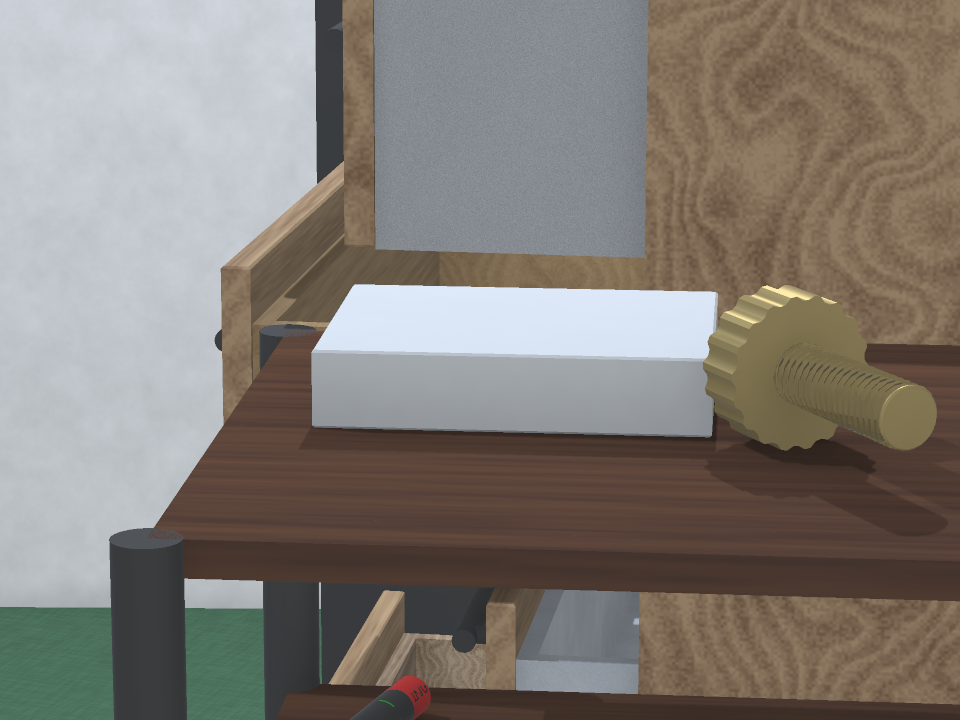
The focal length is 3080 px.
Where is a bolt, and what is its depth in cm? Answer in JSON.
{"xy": [807, 376], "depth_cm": 91.0}
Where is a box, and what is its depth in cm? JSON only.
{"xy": [516, 361], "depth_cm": 94.9}
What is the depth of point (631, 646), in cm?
157.3
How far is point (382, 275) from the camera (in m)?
1.473
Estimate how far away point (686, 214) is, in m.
1.181
